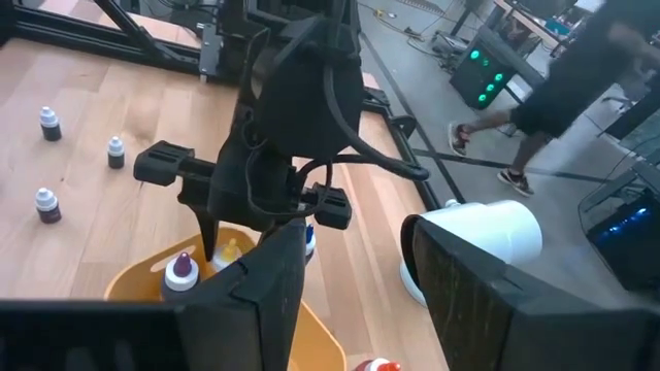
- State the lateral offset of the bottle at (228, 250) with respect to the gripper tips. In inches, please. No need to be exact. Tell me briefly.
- Roughly 5 inches left.
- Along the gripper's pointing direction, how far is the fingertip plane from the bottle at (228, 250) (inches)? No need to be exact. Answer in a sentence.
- The bottle at (228, 250) is 9 inches ahead.
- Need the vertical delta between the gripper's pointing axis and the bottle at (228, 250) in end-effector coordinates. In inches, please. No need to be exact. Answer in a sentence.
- It's 5 inches down.
